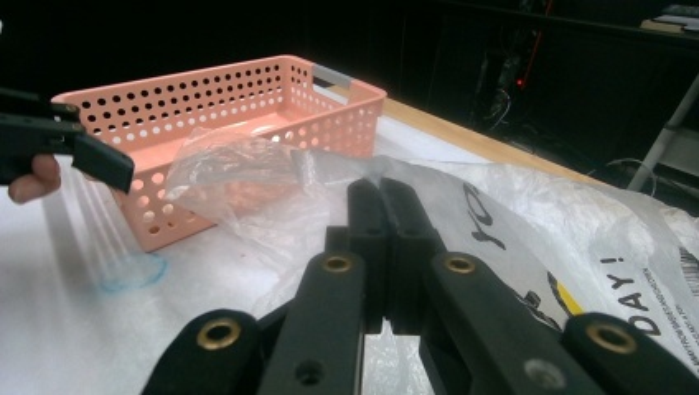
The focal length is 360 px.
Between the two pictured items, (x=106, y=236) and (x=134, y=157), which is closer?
(x=106, y=236)

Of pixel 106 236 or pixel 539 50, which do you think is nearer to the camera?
pixel 106 236

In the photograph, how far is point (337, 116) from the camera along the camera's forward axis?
36.5 cm

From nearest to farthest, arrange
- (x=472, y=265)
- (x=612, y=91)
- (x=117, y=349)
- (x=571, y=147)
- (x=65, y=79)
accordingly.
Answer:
(x=472, y=265)
(x=117, y=349)
(x=65, y=79)
(x=612, y=91)
(x=571, y=147)

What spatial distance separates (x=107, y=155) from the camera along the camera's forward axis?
221 millimetres

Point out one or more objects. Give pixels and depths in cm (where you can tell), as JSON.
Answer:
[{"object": "crumpled translucent plastic bag", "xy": [577, 239]}, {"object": "pink perforated basket", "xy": [248, 99], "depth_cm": 50.8}]

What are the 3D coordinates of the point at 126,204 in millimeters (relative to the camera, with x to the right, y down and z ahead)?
(-168, 6, 269)

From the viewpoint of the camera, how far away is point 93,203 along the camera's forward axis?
358 millimetres

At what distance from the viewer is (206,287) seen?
10.80 inches

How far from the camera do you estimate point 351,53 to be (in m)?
1.362

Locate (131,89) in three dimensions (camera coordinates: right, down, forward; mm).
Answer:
(-250, -124, 409)

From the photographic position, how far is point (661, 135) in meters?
1.299

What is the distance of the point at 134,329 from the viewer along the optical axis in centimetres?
24.3

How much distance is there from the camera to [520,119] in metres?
1.863

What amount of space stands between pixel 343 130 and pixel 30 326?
11.82 inches

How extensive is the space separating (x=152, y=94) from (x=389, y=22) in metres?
1.121

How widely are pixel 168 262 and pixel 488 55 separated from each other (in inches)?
72.81

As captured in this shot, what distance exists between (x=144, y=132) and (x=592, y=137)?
5.688ft
